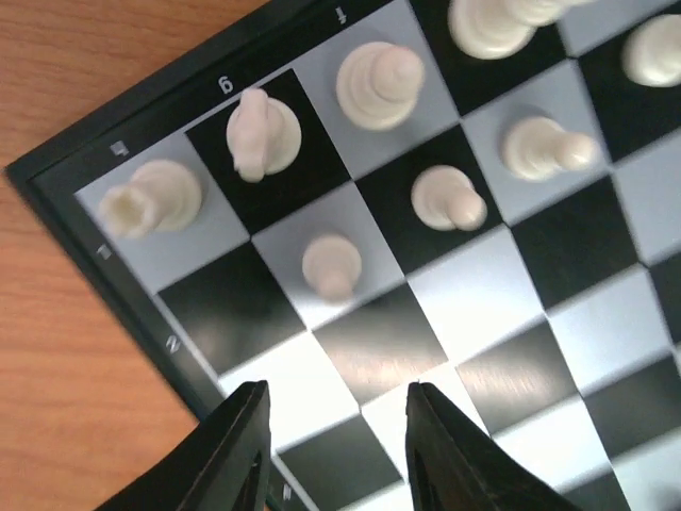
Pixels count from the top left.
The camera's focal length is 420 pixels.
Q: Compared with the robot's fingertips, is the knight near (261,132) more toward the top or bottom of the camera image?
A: top
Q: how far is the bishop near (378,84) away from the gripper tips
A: 6.9 cm
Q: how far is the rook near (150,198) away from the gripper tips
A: 6.1 cm
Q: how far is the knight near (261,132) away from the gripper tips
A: 6.2 cm
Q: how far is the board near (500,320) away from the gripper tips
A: 5.7 cm
